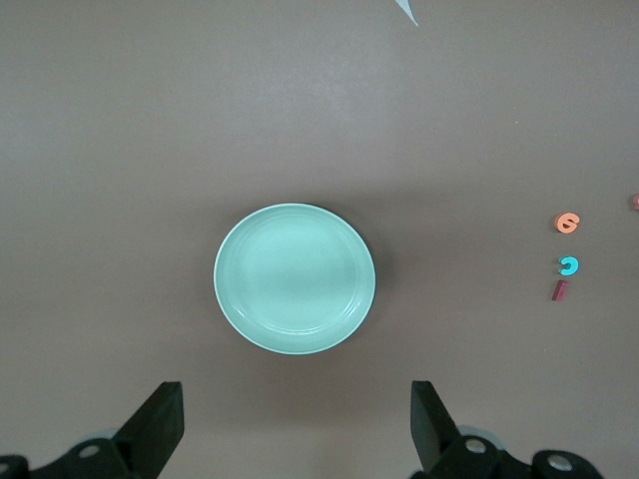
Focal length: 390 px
The green plate at (294,271) width?
Answer: 7.8 inches
